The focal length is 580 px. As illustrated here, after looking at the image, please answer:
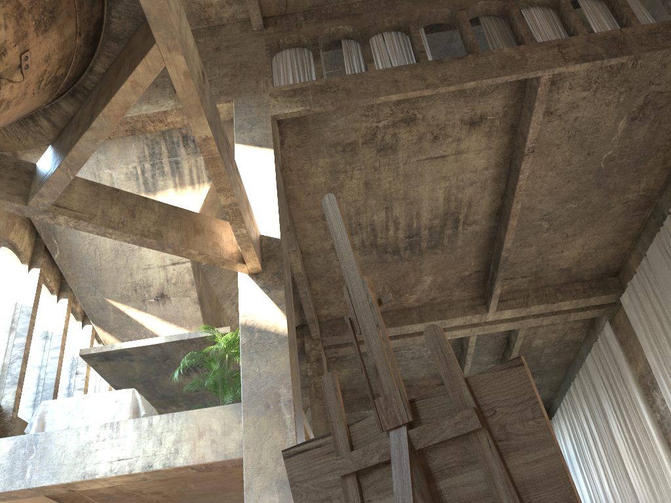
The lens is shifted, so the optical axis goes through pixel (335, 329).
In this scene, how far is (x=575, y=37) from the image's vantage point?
9.39 metres

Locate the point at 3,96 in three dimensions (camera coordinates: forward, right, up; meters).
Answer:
(4.49, -2.59, 1.81)

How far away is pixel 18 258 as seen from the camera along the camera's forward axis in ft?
137

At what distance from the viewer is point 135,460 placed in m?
6.92

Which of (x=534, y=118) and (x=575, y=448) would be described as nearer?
(x=534, y=118)

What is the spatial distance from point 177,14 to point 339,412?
15.7 ft

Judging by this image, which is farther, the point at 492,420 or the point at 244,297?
the point at 244,297

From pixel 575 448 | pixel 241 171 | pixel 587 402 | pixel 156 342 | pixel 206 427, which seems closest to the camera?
pixel 206 427

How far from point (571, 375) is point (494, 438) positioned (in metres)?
20.4

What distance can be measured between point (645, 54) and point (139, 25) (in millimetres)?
7776

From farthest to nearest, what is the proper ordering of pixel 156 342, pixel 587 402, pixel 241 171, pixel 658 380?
pixel 587 402
pixel 658 380
pixel 156 342
pixel 241 171

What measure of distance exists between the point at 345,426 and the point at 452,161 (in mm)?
10701

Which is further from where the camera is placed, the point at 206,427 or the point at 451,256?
the point at 451,256

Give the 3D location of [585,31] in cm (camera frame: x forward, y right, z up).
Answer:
(944, 410, 488)

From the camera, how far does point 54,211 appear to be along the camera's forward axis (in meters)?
6.37

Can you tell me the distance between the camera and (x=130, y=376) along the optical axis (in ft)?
35.0

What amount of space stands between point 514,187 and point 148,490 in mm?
8763

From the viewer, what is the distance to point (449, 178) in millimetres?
11674

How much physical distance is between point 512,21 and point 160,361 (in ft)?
28.1

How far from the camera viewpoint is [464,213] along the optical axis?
12649 mm

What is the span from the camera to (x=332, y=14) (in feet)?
34.3

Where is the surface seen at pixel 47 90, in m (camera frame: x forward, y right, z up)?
(5.16, -2.58, 2.14)

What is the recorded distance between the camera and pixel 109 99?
5269 millimetres
